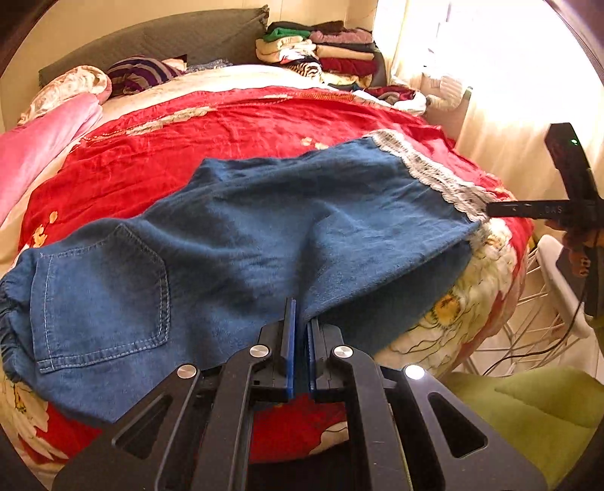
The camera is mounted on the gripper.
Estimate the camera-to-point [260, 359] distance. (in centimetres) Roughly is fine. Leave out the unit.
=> 8
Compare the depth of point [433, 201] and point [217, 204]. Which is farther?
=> point [433, 201]
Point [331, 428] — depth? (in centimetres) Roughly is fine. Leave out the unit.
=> 12
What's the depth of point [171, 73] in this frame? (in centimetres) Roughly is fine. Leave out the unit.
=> 100
